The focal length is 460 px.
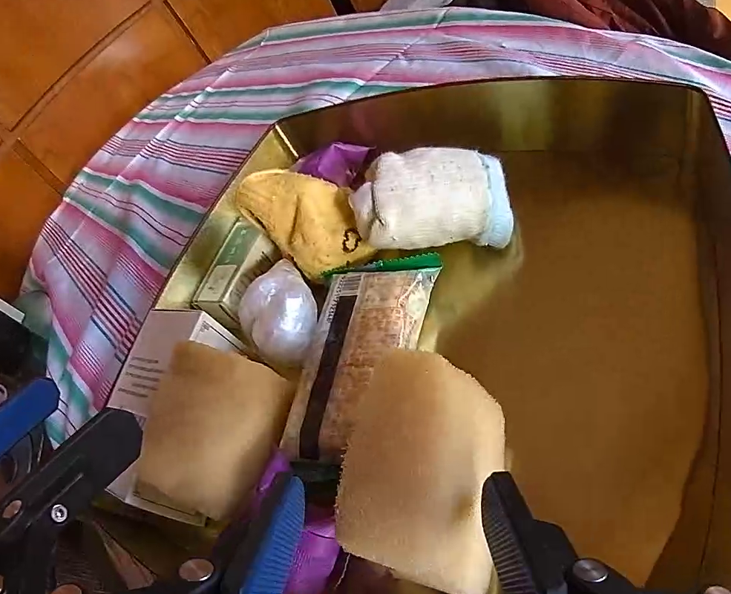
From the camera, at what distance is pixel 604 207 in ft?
0.709

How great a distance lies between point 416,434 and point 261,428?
0.085 metres

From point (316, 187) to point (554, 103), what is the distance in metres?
0.139

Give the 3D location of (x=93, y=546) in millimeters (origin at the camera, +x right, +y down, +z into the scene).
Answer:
(-188, 159, 233)

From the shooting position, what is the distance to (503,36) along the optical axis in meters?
0.358

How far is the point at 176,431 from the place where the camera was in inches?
6.44

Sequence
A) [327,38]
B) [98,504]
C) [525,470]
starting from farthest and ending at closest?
[327,38]
[98,504]
[525,470]

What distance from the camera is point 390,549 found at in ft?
0.371

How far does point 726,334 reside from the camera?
146 millimetres

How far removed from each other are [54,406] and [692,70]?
45.4 cm

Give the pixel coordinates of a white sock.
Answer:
[432,197]

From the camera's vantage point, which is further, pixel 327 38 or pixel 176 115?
pixel 176 115

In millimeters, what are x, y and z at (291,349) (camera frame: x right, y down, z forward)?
(-34, 23, 205)

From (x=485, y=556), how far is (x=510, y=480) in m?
0.034

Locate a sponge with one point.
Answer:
(217, 429)

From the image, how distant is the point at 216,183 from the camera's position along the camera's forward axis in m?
0.405

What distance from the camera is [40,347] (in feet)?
1.395

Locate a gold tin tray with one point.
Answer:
(721,257)

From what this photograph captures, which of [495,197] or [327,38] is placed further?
[327,38]

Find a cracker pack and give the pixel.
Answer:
[372,331]

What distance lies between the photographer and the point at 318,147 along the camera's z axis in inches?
12.49
